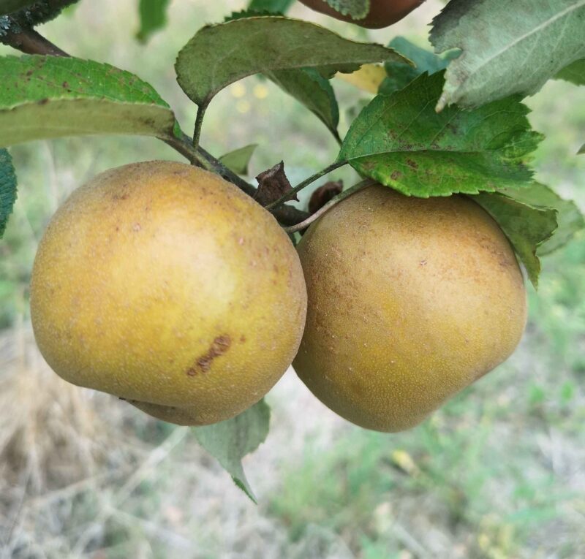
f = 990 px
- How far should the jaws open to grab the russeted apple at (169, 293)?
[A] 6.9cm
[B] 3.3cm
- A
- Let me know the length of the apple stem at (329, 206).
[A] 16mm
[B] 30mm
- B
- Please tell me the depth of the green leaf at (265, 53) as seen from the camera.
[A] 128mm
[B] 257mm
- B
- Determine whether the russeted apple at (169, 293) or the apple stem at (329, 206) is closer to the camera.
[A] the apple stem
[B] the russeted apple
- B
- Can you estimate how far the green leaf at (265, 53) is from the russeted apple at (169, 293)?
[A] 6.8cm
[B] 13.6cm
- A
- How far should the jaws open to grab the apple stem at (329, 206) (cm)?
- 0.2cm
